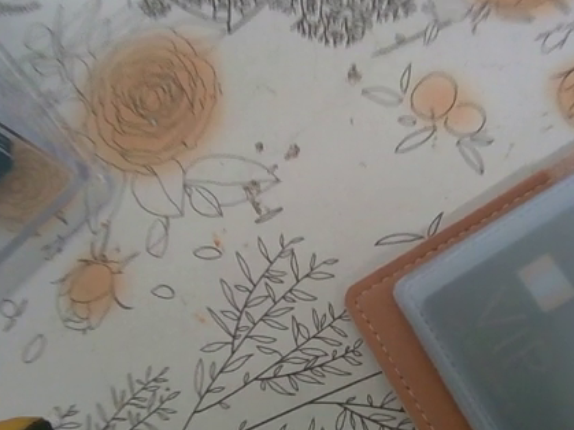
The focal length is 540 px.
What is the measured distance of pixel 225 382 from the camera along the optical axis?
0.445 ft

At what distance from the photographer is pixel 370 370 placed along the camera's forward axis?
0.425 feet

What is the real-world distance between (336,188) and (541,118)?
5.4cm

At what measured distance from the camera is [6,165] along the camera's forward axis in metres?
0.150

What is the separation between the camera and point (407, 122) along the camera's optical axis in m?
0.139

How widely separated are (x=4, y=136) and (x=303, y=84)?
0.269 feet

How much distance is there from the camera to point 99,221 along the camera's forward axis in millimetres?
151

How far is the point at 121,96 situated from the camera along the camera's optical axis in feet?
0.514

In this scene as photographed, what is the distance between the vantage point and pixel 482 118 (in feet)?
0.446

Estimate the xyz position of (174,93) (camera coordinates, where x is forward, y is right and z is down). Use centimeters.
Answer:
(15.4, -3.1, -3.4)

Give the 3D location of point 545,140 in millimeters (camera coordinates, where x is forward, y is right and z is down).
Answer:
(132, 64, -18)

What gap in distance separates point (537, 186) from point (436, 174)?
0.025 m

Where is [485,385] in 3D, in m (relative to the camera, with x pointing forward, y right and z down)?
(0.114, 0.043, 0.037)

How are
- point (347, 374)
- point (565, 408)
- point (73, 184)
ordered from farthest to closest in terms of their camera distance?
point (73, 184), point (347, 374), point (565, 408)

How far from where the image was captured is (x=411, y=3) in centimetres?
14.5

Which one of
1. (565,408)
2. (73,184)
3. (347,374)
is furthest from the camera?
(73,184)

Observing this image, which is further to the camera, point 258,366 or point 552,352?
point 258,366

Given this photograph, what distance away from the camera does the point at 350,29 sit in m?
0.147

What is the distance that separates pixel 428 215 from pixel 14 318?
116 mm

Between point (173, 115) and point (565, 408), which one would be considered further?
point (173, 115)

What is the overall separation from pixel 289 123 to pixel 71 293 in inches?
2.96

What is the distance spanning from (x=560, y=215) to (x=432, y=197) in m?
0.030

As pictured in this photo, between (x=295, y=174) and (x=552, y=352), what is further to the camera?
(x=295, y=174)
